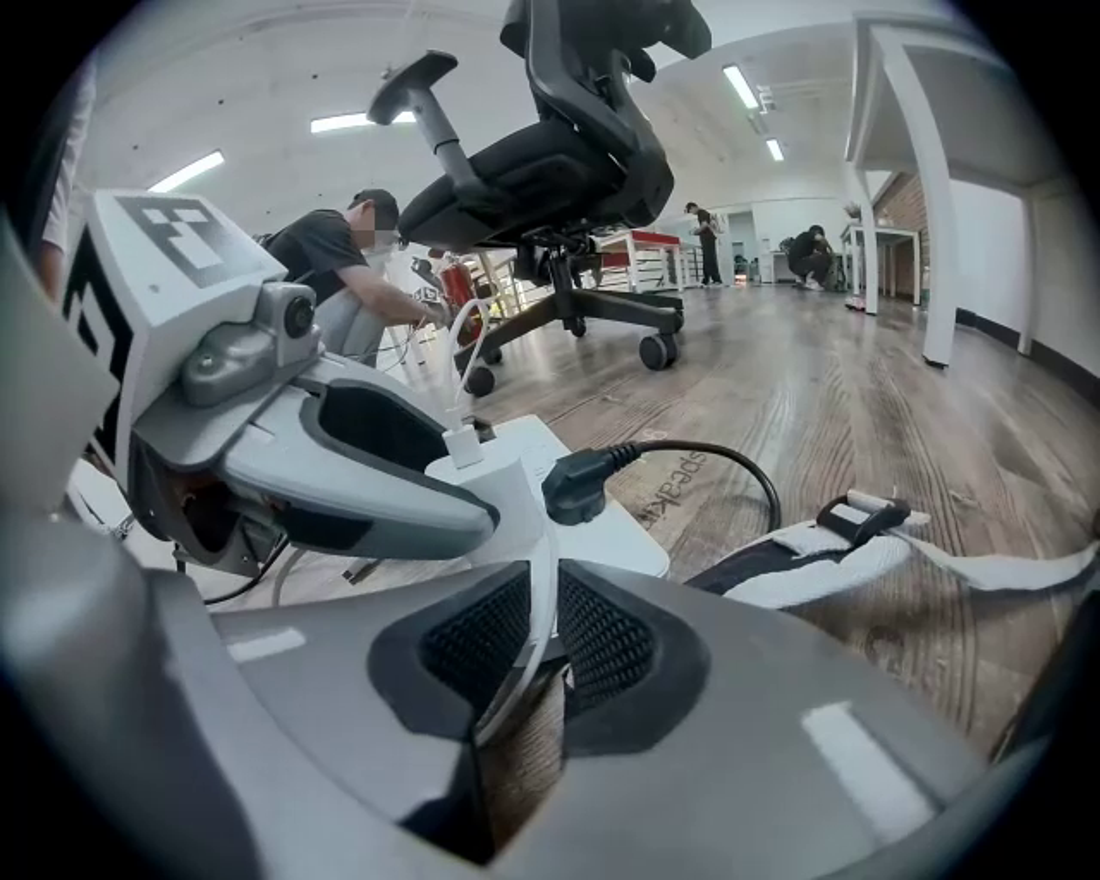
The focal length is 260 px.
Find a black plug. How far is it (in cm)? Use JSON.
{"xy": [574, 495], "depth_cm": 13.3}
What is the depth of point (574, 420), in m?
0.325
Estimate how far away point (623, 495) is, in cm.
19.0
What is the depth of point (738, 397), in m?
0.280
